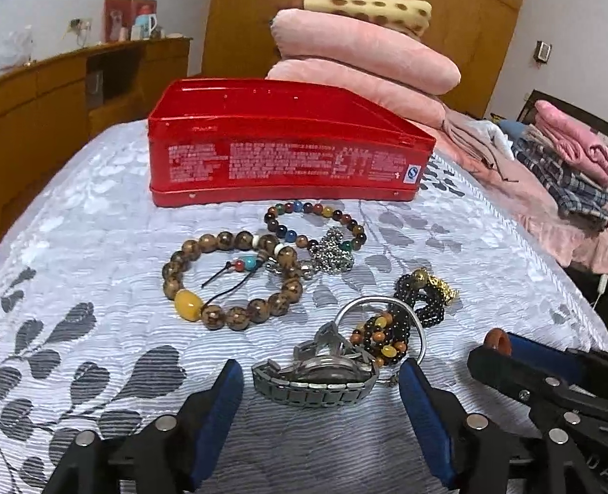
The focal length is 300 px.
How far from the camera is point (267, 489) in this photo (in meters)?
0.08

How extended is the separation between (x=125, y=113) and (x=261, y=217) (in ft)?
6.72

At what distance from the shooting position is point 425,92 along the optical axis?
0.90 meters

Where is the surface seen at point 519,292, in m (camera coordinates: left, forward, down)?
(-0.180, 0.202, 0.032)

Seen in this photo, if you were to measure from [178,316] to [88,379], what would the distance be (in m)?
0.06

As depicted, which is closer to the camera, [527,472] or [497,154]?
[527,472]

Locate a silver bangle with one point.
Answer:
(372, 299)

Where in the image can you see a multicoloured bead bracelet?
(316, 217)

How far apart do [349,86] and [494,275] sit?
2.812 ft

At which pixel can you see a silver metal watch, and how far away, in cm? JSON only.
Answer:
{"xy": [316, 385], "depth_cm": 10.3}

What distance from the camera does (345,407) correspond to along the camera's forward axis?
0.11 m

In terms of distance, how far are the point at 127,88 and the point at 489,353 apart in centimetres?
245.5

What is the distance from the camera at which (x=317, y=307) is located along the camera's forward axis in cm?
15.7

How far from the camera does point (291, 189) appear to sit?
0.23 metres

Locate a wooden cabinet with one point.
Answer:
[53, 100]

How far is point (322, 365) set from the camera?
10.7 centimetres

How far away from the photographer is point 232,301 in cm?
15.0

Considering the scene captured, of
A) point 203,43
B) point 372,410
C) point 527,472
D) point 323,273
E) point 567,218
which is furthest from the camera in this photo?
point 203,43

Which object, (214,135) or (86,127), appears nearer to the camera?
(214,135)

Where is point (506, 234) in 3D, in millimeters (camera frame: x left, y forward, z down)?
(-225, 280, -21)

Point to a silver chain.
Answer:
(333, 253)

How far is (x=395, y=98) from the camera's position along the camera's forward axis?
2.892 feet

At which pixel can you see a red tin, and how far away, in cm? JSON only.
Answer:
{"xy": [287, 158], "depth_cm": 21.6}
